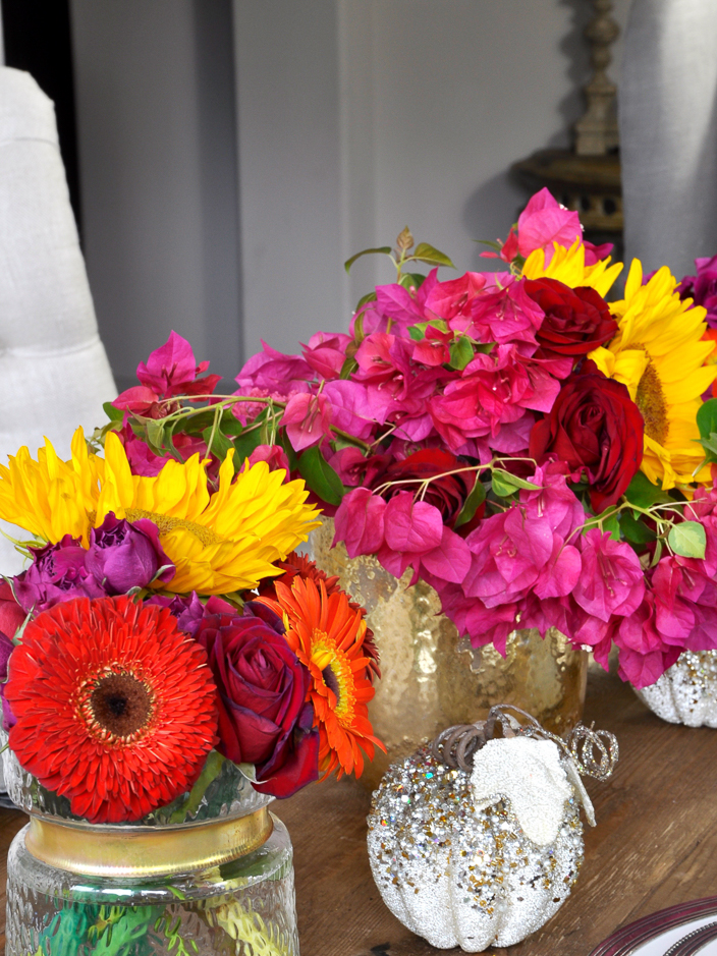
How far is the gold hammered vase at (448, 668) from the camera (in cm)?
138.9
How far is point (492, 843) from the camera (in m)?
1.222
